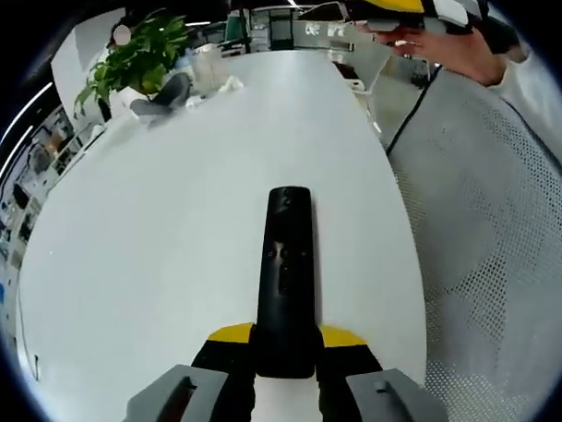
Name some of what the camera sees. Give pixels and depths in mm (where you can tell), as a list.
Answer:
- potted green plant [136, 64]
- clear cup [208, 68]
- long black remote control [286, 275]: 112 mm
- white table [168, 231]: 178 mm

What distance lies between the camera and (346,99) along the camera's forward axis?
1.129 ft

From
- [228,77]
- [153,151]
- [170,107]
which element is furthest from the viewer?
[228,77]

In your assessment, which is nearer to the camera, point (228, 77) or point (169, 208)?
point (169, 208)

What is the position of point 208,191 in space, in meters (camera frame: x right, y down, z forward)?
(-0.081, -0.022, 0.205)

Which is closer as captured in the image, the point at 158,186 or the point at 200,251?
the point at 200,251

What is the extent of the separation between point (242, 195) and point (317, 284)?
0.115m

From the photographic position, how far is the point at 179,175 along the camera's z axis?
0.752ft

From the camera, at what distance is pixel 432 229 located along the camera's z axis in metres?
0.159

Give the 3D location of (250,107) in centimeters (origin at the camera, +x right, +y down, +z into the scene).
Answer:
(-5.9, -19.8, 33.3)

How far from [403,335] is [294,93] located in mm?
441

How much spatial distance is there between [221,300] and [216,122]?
0.967ft

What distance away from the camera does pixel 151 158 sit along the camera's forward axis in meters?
0.270

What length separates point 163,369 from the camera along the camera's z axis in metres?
0.097

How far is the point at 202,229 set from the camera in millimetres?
176

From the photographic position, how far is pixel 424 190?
17.6cm

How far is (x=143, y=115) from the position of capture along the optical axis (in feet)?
1.103

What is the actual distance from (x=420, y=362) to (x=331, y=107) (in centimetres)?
38.5
